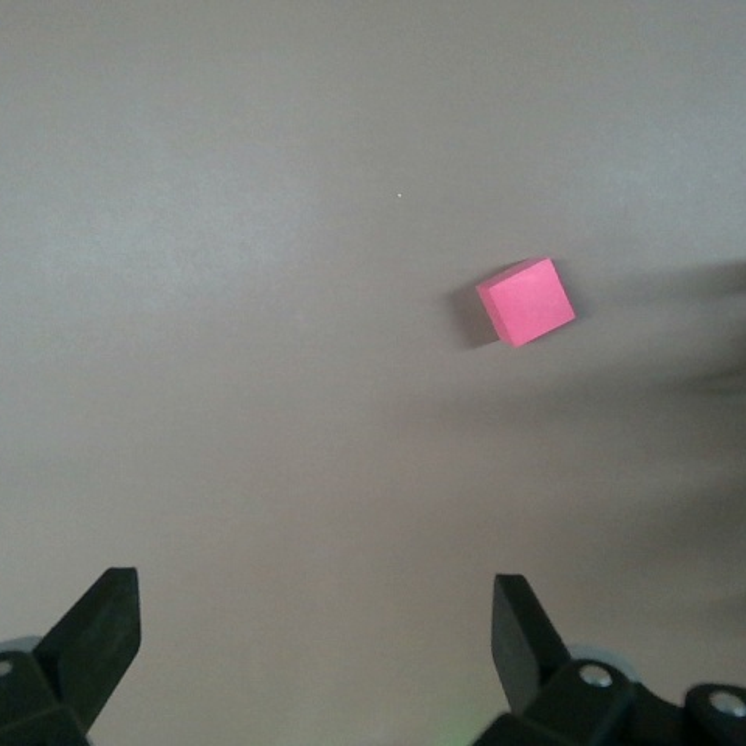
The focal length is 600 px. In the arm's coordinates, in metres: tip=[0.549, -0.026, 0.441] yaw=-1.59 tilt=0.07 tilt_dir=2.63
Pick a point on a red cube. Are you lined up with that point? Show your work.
Red cube: at (527, 299)
Spot straight below the gripper: (358, 376)
Gap right in the picture: about 0.150 m
Gap up in the picture: about 0.076 m
Picture right, in the arm's axes = (cos(yaw), sin(yaw)) = (cos(-1.59), sin(-1.59)) = (-0.019, -1.000)
Picture up, in the arm's axes = (-sin(yaw), cos(yaw)) = (1.000, -0.019)
Move = gap right * picture right + gap up * picture up = 0.150 * (-0.019, -1.000) + 0.076 * (1.000, -0.019) = (0.073, -0.151) m
Target = tip + move = (0.549, -0.026) + (0.073, -0.151) = (0.622, -0.177) m
Length of the move = sqrt(0.073^2 + (-0.151)^2) = 0.168 m
Lined up (within 0.02 m)? 0.168 >= 0.02, so no
